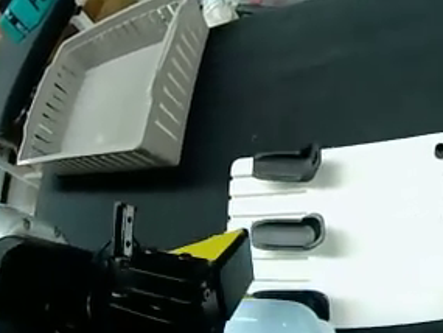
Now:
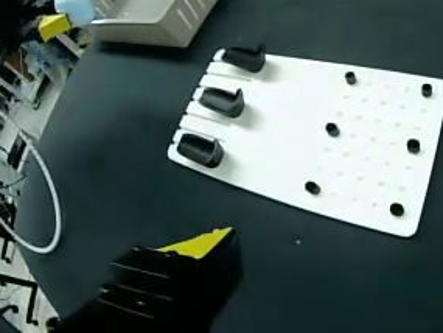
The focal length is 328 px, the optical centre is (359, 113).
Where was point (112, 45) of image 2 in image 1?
[71, 180]
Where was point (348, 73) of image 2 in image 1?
[438, 147]
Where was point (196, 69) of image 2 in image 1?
[212, 194]
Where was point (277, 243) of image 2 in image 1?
out of view
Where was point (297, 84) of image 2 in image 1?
[376, 179]
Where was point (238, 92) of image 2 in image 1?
[311, 217]
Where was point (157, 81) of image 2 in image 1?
[159, 221]
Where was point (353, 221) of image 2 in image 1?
out of view
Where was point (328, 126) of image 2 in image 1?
out of view
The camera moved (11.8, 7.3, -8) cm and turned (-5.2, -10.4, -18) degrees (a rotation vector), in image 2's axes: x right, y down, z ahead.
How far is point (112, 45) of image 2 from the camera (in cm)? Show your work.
In image 1: (71, 180)
Lens distortion: too large to triangulate
Depth ≈ 50.7 cm
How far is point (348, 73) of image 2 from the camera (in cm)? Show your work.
In image 1: (438, 147)
Lens distortion: small
With the camera's turn undone = (438, 147) rotated by (5.2, 10.4, 18) degrees = (492, 152)
Disparity in x = 492 − 348 = 144 px
Pixels from centre = 492 − 359 = 133 px
Depth = (focal length × move right − pixels from centre × move ahead) / disparity = (328 × 11.8 − 133 × (-8)) / 144 = (3870.4 − (-1064)) / 144 = 4934.4 / 144 = 34.3 cm
